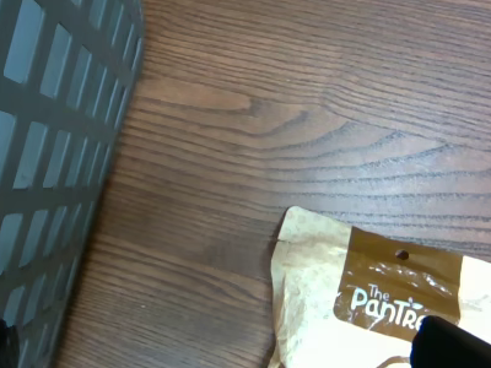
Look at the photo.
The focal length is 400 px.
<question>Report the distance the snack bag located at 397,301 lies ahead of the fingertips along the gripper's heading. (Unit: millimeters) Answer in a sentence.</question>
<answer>The forward distance from the fingertips along the gripper's axis to the snack bag located at 397,301 is 114mm.</answer>
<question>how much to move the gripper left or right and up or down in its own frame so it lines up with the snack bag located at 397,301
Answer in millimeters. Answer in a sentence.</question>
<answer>Aligning the claw with the snack bag located at 397,301 in gripper coordinates takes 117mm to the right and 87mm down.</answer>
